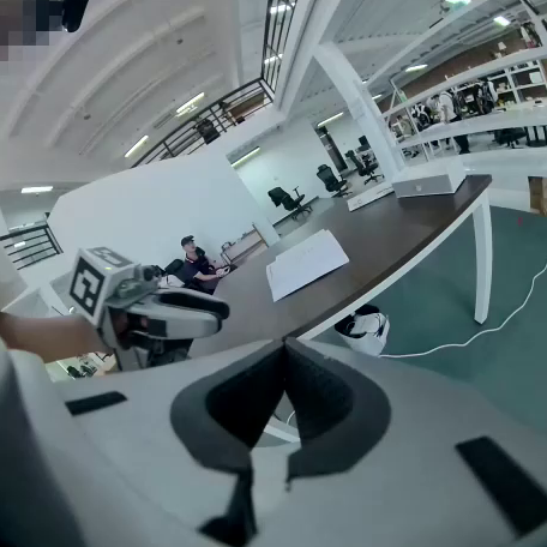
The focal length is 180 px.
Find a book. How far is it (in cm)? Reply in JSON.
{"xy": [307, 264], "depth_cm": 57.0}
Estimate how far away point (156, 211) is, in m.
2.591
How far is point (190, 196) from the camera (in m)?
2.679
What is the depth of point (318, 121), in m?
5.025
